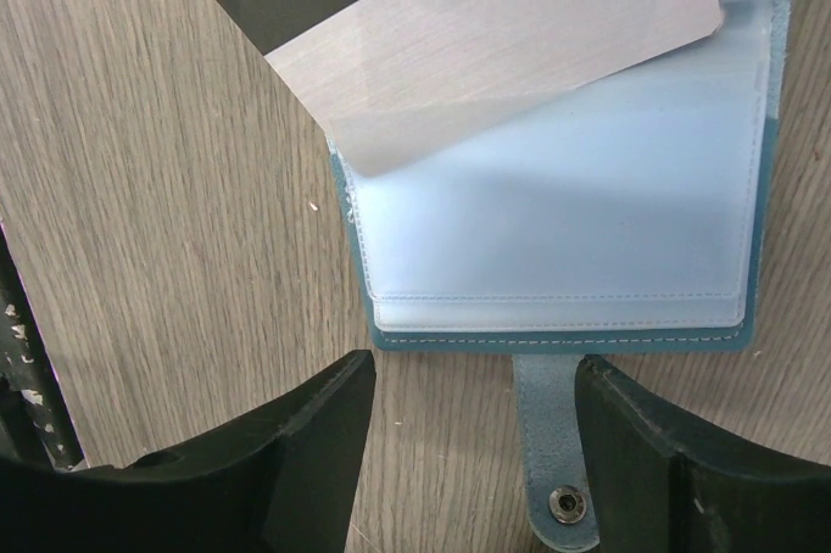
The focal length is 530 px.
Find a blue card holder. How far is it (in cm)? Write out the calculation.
Location: (564, 238)
Edges: (337, 185), (770, 174)
Apparent size = √((770 - 337)² + (185 - 174)²) = 433 px
True size ≈ 9.9 cm
Depth = focal length × true size / apparent size = 530 × 9.9 / 433 = 12.1 cm
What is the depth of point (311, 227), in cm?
14.7
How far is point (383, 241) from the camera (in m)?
0.135
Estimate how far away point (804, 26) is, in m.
0.105
